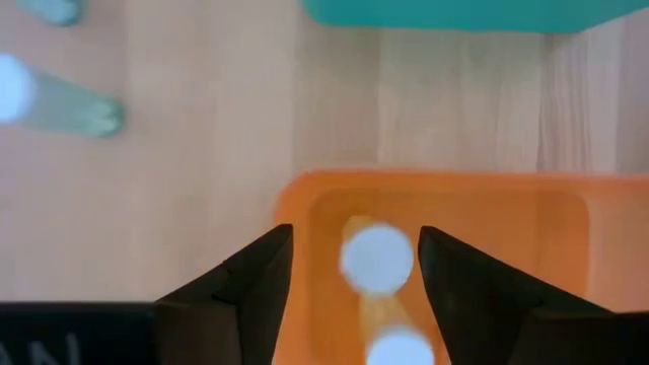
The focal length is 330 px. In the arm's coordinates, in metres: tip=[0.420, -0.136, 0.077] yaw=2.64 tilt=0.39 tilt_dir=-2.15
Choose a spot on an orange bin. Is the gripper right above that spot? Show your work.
Orange bin: at (305, 203)
Going straight down, the gripper lands at: (352, 237)
Offset right in the picture ≈ -0.020 m
Offset up in the picture ≈ 0.012 m
Picture right, in the arm's axes = (cos(yaw), sin(yaw)) = (cos(2.64), sin(2.64)) = (-0.877, 0.481)
Picture up, in the arm's axes = (-sin(yaw), cos(yaw)) = (-0.481, -0.877)
Move = offset right × picture right + offset up × picture up = -0.020 × (-0.877, 0.481) + 0.012 × (-0.481, -0.877) = (0.012, -0.020) m
Target = tip + move = (0.420, -0.136) + (0.012, -0.020) = (0.432, -0.156) m
Distance to move = √(0.012² + (-0.020)²) = 0.023 m
Lined up (within 0.02 m)? 0.023 ≥ 0.02, so no
